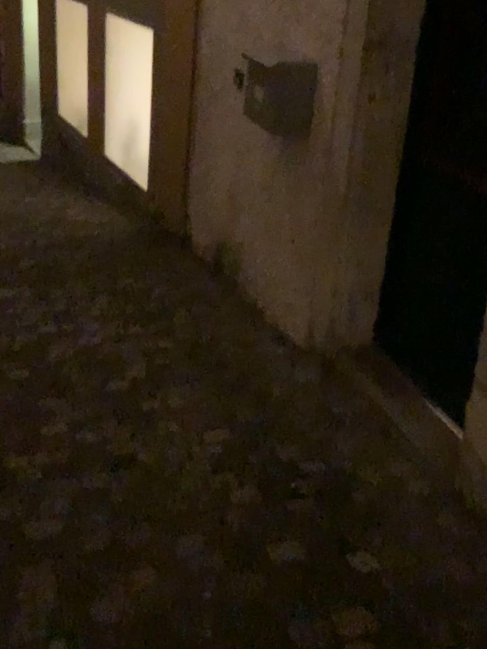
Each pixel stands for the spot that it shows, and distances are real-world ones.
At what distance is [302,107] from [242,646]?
2005 mm

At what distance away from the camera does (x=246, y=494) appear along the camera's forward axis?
97.2 inches

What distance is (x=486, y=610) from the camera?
6.61ft

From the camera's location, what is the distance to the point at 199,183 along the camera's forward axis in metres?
4.90

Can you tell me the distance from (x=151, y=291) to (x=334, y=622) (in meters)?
2.61

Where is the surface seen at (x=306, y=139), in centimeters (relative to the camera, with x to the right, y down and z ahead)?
(25, -73, 331)

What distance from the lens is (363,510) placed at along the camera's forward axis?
240 cm

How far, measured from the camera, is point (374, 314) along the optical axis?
339 centimetres

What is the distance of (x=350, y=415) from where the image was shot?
9.82 ft

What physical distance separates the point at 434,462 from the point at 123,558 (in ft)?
3.36

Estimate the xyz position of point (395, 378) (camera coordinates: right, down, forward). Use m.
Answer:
(0.56, 0.20, 3.18)

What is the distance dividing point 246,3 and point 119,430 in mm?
2233

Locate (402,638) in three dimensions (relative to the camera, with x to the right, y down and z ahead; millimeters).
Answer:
(347, 682, 1906)

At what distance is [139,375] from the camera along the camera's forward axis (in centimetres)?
328

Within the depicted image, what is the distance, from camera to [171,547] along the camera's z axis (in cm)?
221

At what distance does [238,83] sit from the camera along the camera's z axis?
3428 millimetres

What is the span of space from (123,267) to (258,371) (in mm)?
1624
